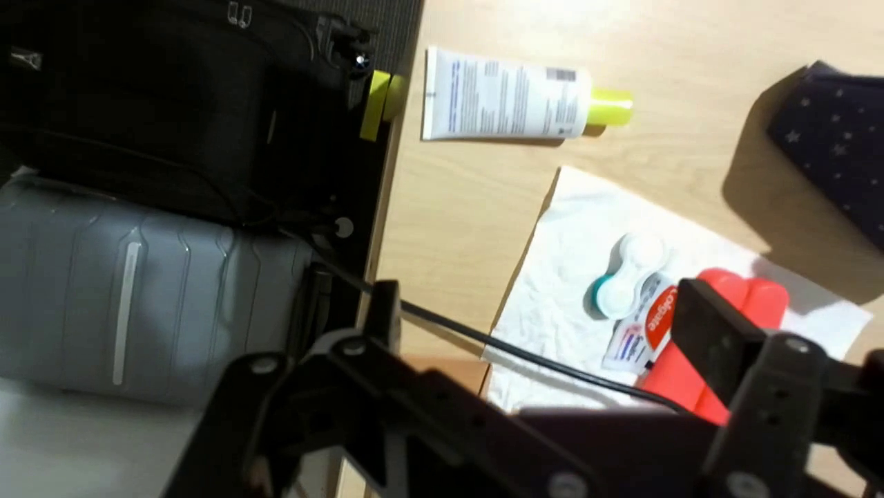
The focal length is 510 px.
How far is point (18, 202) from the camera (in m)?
0.810
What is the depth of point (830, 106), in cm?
31.0
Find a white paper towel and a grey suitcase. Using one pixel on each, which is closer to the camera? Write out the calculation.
White paper towel: at (594, 213), depth ≈ 34.6 cm
Grey suitcase: at (148, 292), depth ≈ 85.9 cm
Comparison: 34.6 < 85.9
Closer: white paper towel
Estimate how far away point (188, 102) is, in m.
0.765
